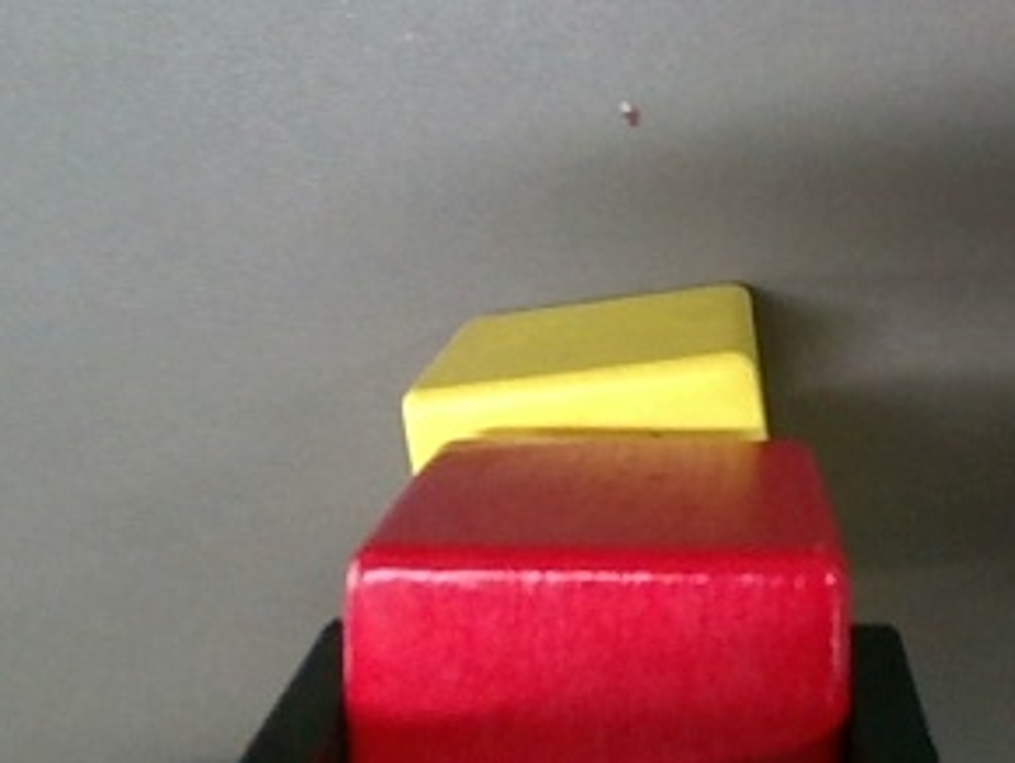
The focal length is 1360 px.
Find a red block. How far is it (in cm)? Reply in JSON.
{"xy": [600, 729], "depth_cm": 13.9}
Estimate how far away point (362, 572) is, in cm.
13.8
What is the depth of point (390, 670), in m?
0.138
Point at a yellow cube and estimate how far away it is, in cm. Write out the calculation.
Position in the image: (582, 376)
Edge pixels: (407, 393), (759, 360)
Size in the image = √((759 - 407)² + (393 - 360)²) = 354 px
Real size ≈ 4.9 cm
Depth = focal length · real size / size in the image = 1360 · 4.9 / 354 = 18.8 cm
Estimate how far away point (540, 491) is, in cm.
15.9
